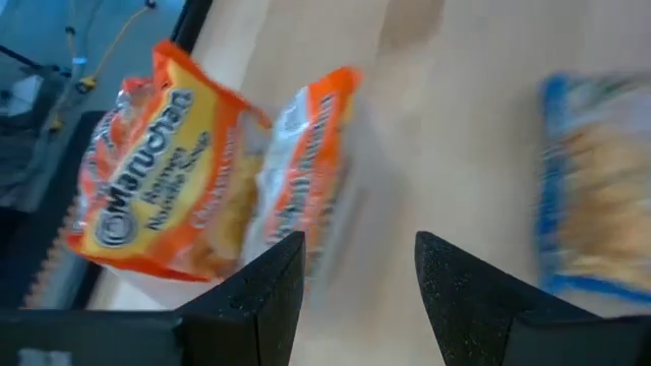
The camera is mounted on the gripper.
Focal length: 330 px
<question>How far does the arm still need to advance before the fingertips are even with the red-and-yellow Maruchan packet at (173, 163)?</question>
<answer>About 8.9cm</answer>
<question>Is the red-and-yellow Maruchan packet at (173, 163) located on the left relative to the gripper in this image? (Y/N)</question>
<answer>Y</answer>
